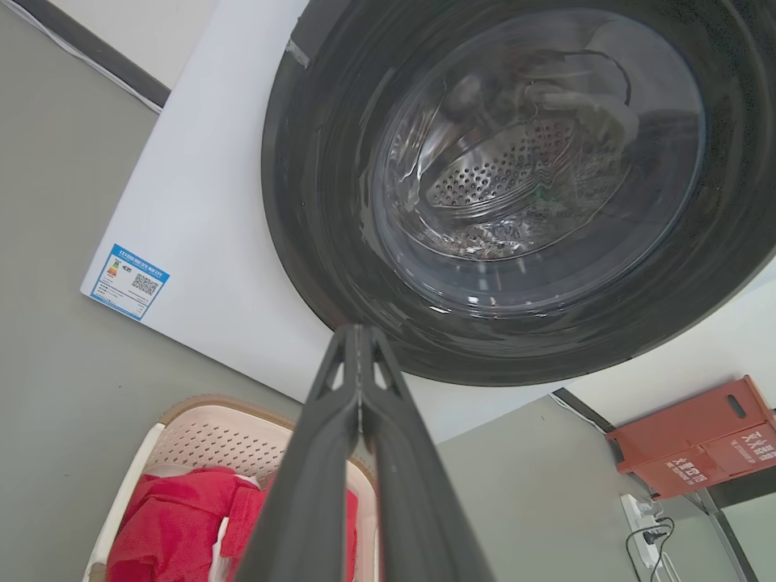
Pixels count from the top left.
**Question:** How much is the width of the red box @ (x=711, y=439)? In centimeters, please. Format: JSON
**Answer:** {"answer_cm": 42.8}

**Question:** Which of the washing machine @ (x=561, y=168) and the red box @ (x=711, y=439) is at the front, depth-wise? Format: JSON
**Answer:** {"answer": "washing machine"}

